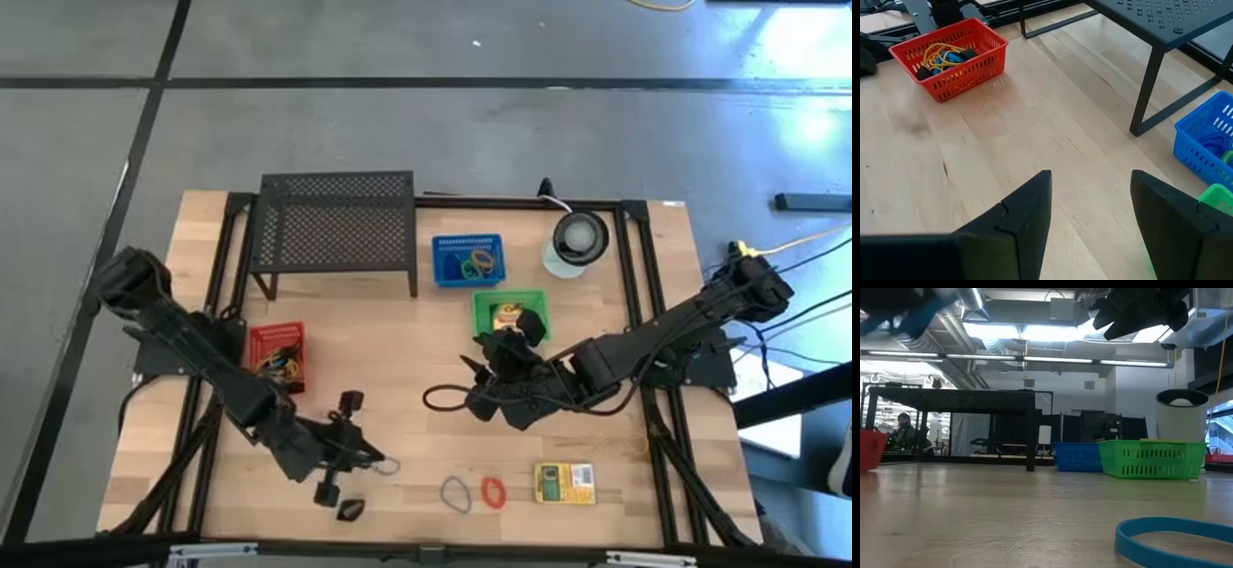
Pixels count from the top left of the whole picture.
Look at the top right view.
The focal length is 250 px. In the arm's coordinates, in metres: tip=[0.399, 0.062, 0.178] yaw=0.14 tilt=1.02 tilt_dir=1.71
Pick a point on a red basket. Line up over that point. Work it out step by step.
Red basket: pixel (948, 56)
Going straight down, the gripper lands at: (1081, 270)
Gap right in the picture: about -0.214 m
Gap up in the picture: about 0.310 m
Picture right, in the arm's axes = (cos(yaw), sin(yaw)) = (cos(0.14), sin(0.14)) = (0.990, 0.140)
Picture up, in the arm's axes = (-sin(yaw), cos(yaw)) = (-0.140, 0.990)
Move = gap right * picture right + gap up * picture up = -0.214 * (0.990, 0.140) + 0.310 * (-0.140, 0.990) = (-0.255, 0.277) m
Goal = tip + move = (0.399, 0.062) + (-0.255, 0.277) = (0.144, 0.339) m
Length of the move = sqrt((-0.255)^2 + 0.277^2) = 0.377 m
Lined up to begin with (within 0.02 m)? 0.377 >= 0.02, so no
